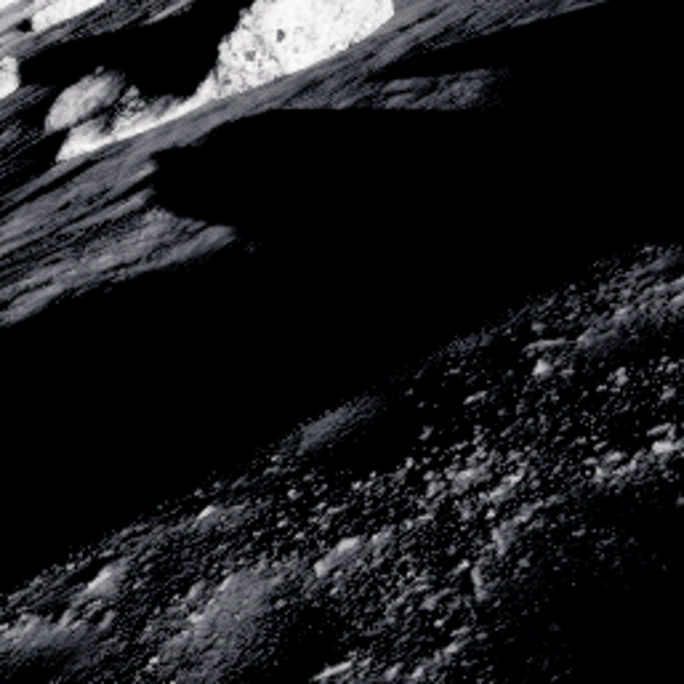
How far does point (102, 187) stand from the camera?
13.4 m

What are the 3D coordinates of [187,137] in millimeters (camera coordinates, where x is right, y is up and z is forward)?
(-2614, 3272, 14048)

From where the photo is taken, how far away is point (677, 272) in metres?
5.21

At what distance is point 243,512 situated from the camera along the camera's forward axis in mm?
3748

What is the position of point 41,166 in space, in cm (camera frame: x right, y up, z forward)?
(-597, 345, 1633)

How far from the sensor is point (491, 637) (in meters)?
2.87

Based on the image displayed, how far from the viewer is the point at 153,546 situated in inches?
142

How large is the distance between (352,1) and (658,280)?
36.5ft

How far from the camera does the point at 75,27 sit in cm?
3060

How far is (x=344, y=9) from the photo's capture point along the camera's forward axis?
14876 millimetres

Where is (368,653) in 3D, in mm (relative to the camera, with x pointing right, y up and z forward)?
(72, -1052, 2860)

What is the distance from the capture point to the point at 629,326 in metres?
4.73

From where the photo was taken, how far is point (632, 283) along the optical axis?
5.20 m
